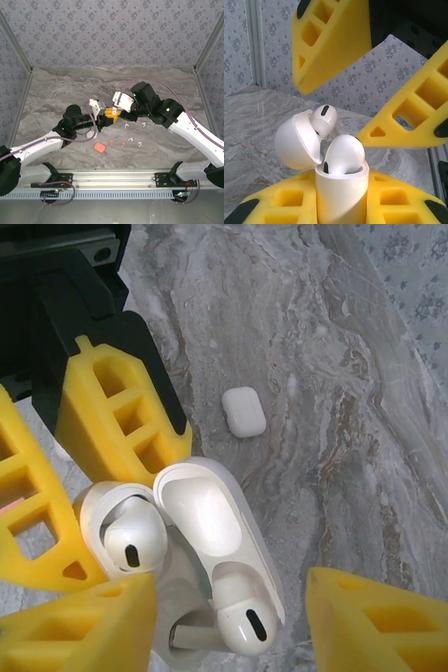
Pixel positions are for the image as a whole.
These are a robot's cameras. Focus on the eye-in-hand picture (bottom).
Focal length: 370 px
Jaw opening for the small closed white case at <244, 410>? 4.4 cm
